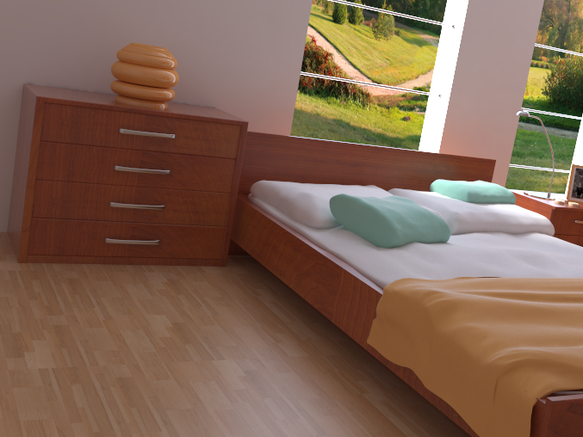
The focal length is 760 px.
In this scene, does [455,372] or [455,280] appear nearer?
[455,372]

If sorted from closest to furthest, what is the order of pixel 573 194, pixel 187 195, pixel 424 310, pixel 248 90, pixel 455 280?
pixel 424 310, pixel 455 280, pixel 187 195, pixel 248 90, pixel 573 194

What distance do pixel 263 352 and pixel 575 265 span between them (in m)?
1.37

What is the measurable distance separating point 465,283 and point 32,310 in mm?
1355

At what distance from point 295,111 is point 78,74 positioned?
2904 millimetres

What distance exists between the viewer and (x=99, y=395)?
6.56ft

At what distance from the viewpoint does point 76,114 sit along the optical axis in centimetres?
284

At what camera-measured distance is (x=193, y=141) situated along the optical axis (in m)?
3.05

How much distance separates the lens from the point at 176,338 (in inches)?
95.7

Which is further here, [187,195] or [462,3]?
[462,3]

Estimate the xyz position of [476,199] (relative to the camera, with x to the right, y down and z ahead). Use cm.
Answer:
(85, -9, 345)

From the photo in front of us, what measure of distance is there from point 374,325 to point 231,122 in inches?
46.5

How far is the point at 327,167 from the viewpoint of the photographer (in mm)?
3513

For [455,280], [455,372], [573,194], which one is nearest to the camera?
[455,372]

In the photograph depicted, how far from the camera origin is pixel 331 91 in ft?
19.7

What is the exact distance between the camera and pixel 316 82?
5.94m

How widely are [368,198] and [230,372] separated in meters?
0.93

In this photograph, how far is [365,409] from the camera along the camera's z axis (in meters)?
2.14

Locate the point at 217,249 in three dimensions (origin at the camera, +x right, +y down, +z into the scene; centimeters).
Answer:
(-31, 13, 322)

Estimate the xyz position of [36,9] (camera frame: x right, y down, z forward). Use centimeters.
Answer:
(-101, -83, 307)

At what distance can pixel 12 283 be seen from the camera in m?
2.68

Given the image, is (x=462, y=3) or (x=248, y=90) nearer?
(x=248, y=90)

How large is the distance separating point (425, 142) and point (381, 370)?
6.61 ft
